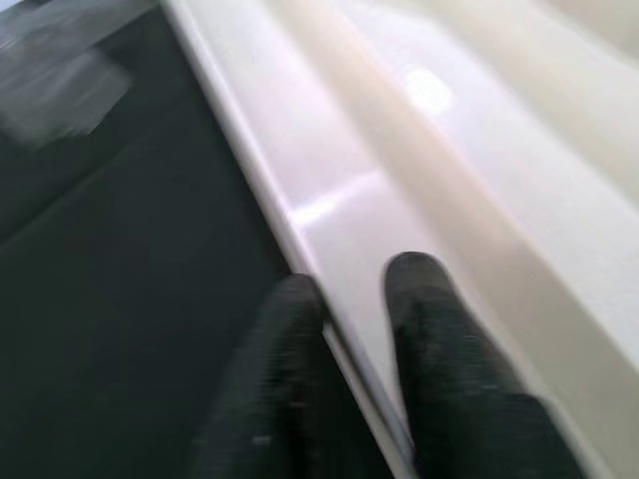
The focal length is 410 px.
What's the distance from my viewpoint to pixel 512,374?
About 2.6 in from the camera.
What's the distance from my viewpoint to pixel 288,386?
About 2.5 in from the camera.
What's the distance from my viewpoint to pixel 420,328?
About 2.7 in from the camera.
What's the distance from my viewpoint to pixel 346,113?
About 7.0 in from the camera.
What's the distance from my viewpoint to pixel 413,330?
About 2.8 in from the camera.
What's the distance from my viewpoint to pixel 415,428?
About 2.7 in from the camera.
